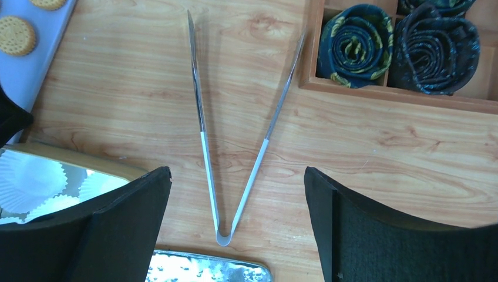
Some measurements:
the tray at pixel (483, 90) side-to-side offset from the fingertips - 321 mm right.
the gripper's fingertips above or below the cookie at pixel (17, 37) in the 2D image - Below.
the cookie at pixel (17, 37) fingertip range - 366 mm.
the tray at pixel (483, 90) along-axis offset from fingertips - 186 mm.
